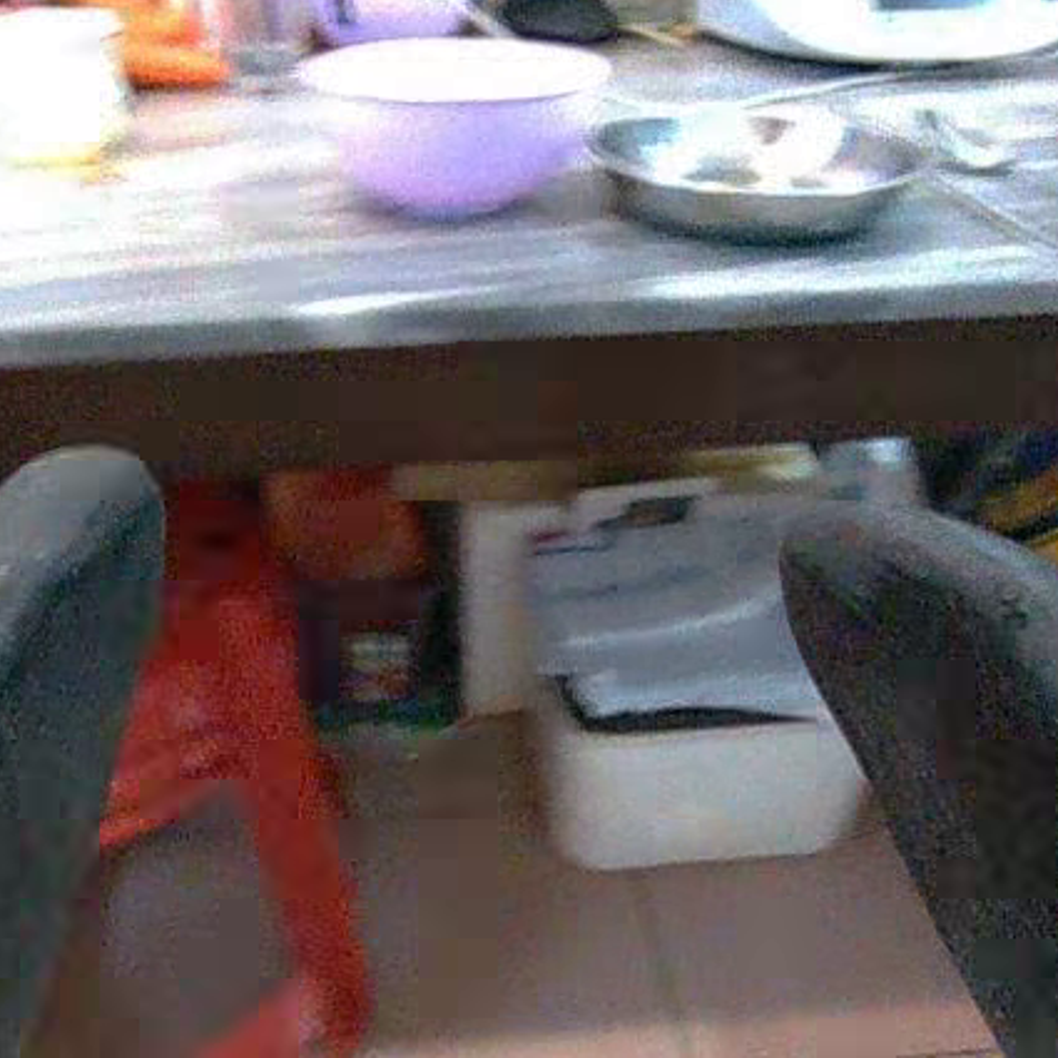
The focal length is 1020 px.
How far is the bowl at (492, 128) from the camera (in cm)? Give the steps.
Actual size: about 12.1 cm
Edge pixels: (327, 128), (591, 128)
Apparent size = 591 - 327 = 264 px
Distance = focal length * actual size / apparent size = 1020 * 12.1 / 264 = 46.8 cm
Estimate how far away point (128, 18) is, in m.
0.850
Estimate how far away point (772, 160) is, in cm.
51.9
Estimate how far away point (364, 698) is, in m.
1.158
